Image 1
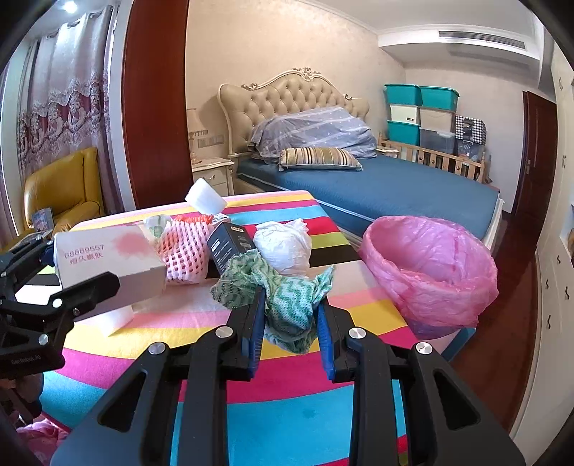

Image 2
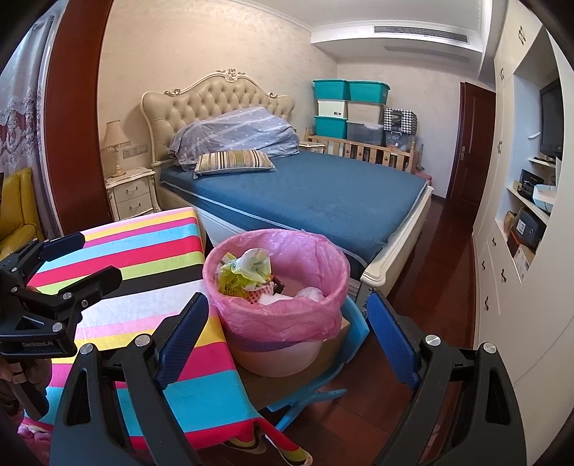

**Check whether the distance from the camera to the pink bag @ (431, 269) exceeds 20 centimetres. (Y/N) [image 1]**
Y

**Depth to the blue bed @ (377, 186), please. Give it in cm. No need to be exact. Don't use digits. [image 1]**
one hundred eight centimetres

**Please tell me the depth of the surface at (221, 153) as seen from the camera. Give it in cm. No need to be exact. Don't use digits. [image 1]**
one hundred ninety-seven centimetres

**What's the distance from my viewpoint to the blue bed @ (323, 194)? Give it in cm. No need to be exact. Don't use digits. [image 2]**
one hundred twelve centimetres

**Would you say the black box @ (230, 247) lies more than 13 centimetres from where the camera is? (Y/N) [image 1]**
Y

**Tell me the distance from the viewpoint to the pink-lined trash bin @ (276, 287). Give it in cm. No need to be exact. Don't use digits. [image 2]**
forty-two centimetres

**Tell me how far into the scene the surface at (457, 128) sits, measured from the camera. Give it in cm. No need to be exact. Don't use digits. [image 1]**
two hundred three centimetres

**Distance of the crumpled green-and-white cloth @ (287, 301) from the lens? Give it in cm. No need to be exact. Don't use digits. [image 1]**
eleven centimetres

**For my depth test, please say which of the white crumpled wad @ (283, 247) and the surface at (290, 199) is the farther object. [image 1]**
the surface at (290, 199)

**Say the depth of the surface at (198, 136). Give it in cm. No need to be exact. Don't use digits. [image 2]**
one hundred fifty-eight centimetres

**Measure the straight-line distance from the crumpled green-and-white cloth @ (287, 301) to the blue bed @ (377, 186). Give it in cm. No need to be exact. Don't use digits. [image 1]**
one hundred twelve centimetres

